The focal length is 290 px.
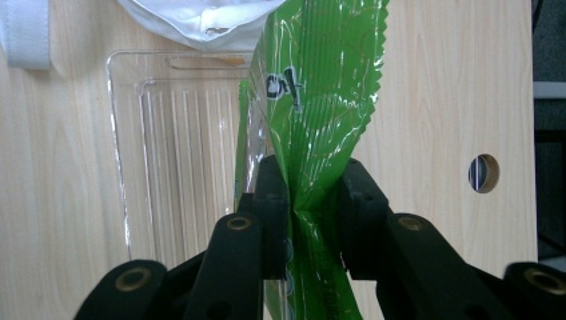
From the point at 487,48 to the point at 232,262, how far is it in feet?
1.372

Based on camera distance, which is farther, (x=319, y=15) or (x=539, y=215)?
(x=539, y=215)

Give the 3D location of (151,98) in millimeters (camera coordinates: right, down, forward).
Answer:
(-117, -57, 260)

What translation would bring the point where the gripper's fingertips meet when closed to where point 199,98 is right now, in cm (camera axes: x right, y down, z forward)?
(-8.6, -6.7, 15.8)

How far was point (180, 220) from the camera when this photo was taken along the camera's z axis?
0.271 m

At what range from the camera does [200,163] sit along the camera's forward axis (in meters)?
0.274

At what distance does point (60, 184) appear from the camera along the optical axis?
9.72 inches

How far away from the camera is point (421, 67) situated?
326 millimetres

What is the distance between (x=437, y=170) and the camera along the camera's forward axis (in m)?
0.339

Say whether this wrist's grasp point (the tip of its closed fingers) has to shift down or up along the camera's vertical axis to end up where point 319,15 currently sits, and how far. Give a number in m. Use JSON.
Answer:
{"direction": "up", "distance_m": 0.049}

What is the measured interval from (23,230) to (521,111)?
54.9 centimetres

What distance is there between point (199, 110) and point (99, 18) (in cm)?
11.3

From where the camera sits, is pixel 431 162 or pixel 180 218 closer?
pixel 180 218

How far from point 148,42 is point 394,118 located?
0.259m

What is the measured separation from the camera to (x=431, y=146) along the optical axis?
1.099 feet

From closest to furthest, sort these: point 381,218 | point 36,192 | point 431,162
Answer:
point 381,218
point 36,192
point 431,162

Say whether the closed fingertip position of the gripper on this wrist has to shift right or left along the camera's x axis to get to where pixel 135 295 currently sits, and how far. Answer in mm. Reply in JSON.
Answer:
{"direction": "left", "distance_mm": 36}

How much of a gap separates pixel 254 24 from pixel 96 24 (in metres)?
0.161

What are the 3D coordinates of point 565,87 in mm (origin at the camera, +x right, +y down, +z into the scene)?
(1121, -291, 1141)

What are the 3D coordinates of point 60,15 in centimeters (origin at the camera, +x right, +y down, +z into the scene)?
(-18.5, -12.2, 24.1)

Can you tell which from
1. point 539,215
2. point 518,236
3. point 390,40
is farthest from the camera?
point 539,215

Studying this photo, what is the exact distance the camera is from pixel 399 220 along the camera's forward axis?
0.075m

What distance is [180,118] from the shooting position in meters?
0.267

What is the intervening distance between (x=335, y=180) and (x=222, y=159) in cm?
20.3

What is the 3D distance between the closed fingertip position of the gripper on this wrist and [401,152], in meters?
0.248

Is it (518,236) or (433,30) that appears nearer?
(433,30)

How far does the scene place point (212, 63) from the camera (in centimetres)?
27.1
